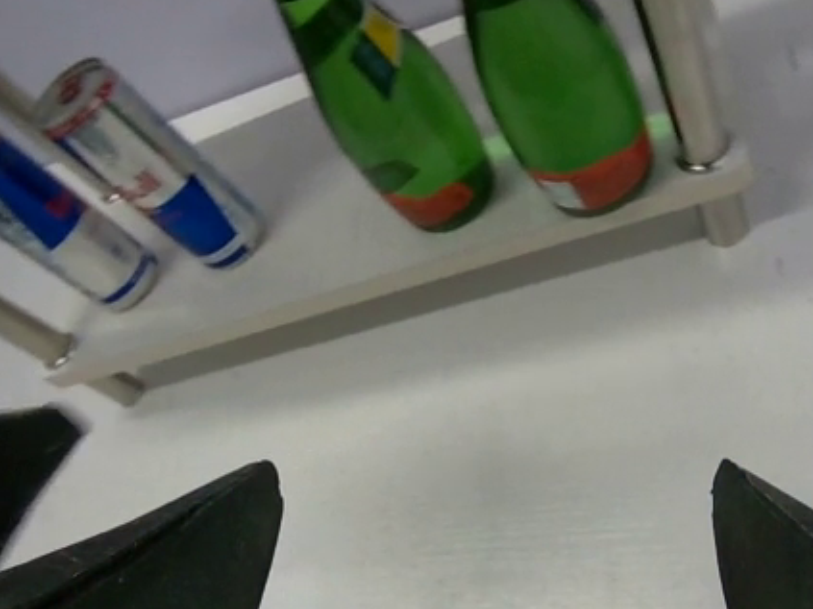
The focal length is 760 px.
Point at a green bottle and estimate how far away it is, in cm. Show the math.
Position in the image: (398, 120)
Edge pixels: (315, 98), (414, 38)
Size in pixels = √((414 − 315)² + (98 − 38)²) = 116 px
Physical size ≈ 5.5 cm
Depth = focal length × physical size ÷ size in pixels = 760 × 5.5 ÷ 116 = 36.0 cm
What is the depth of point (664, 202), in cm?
38.7
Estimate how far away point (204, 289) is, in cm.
49.6
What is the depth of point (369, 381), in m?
0.489
